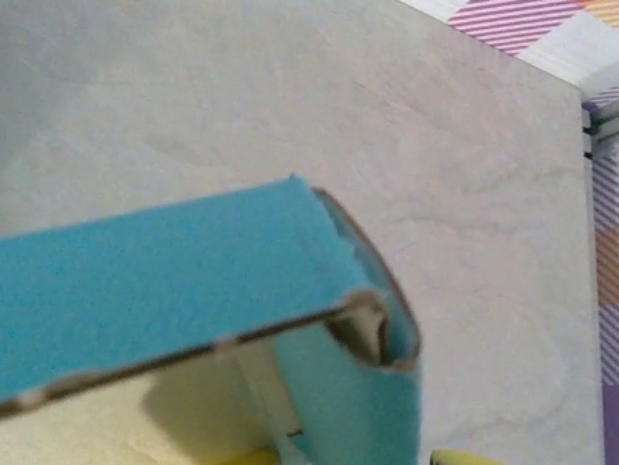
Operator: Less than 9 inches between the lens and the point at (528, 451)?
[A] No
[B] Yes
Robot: A
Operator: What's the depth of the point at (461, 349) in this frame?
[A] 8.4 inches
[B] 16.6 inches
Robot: B
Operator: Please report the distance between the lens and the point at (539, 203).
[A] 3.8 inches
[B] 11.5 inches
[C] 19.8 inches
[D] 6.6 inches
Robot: C
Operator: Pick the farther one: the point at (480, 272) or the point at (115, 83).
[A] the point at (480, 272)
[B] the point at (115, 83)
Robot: A
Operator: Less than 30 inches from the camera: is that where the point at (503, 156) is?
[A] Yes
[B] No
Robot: A
